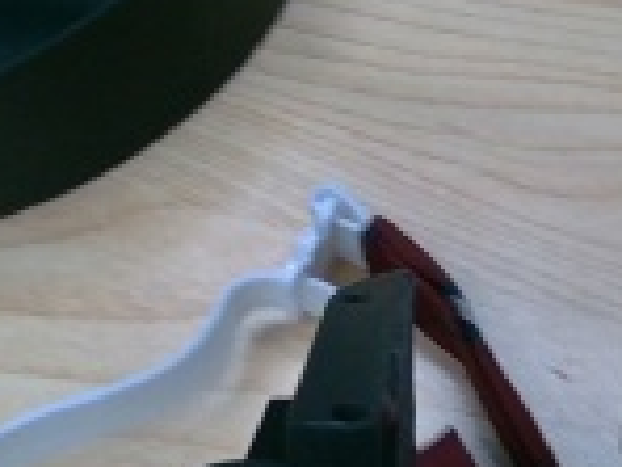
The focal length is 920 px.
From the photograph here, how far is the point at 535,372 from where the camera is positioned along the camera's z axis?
0.14m

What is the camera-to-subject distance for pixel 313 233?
0.16 m

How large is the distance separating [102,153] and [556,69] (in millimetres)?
85

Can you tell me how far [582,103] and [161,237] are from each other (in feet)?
0.26

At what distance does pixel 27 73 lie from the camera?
0.509 feet

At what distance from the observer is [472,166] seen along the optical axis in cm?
16.2

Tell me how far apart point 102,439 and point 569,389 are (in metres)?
0.07

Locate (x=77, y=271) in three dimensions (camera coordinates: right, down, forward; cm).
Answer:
(-4.0, 0.7, 16.8)

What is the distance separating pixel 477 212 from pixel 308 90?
44mm

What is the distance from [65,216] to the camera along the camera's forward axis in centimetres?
17.6

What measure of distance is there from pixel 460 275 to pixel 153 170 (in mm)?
63

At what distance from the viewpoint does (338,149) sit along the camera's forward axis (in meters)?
0.17

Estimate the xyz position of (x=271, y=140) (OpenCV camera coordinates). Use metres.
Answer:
(-0.007, -0.017, 0.175)

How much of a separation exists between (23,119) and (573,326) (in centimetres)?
9.6

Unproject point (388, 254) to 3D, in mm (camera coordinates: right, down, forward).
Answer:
(13, 4, 153)

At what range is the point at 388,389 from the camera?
8.0 centimetres

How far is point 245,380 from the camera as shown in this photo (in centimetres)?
14.8

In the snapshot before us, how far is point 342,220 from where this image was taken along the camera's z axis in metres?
0.16
